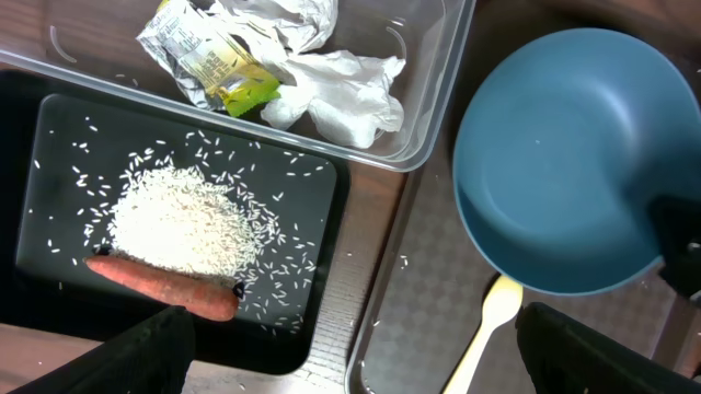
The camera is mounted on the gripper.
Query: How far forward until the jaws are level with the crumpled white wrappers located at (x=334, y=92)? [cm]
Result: 19.7
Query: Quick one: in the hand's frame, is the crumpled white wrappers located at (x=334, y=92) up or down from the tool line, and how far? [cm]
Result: 2.7 up
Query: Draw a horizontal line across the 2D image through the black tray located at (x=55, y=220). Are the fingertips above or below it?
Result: Below
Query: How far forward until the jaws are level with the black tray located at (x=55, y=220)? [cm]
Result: 18.7
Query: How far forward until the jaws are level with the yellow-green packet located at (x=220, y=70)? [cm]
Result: 22.3
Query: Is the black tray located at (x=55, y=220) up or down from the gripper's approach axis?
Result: down
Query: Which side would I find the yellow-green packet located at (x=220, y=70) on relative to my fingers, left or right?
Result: left
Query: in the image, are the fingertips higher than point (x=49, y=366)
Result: Yep
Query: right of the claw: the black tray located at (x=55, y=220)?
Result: Nope
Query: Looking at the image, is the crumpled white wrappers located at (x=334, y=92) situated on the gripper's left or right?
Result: left
